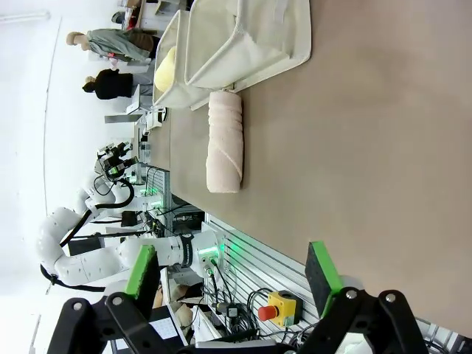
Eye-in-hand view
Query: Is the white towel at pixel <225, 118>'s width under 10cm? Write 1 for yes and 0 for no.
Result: 1
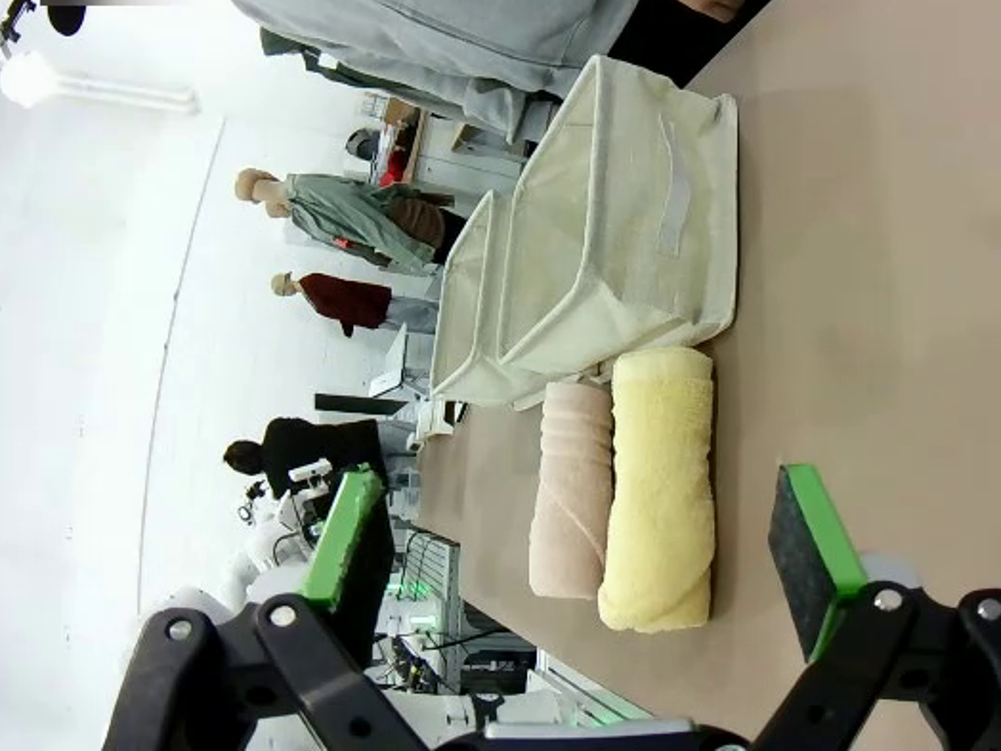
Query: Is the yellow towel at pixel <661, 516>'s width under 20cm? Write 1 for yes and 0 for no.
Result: 1
